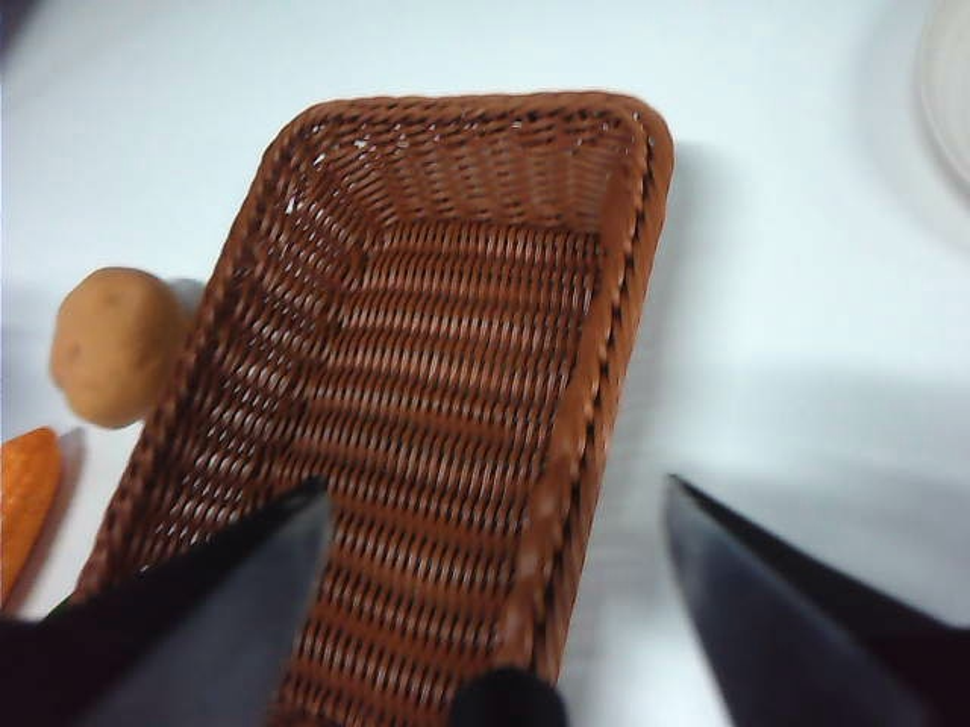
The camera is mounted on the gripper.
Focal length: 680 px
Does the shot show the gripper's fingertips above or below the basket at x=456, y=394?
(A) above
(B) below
(B)

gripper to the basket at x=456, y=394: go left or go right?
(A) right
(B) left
(B)

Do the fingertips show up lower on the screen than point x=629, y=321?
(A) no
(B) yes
(B)

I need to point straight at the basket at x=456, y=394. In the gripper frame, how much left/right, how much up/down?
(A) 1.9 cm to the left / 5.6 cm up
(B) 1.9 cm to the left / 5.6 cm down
(B)

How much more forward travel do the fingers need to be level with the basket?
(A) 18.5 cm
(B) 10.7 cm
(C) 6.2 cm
(A)

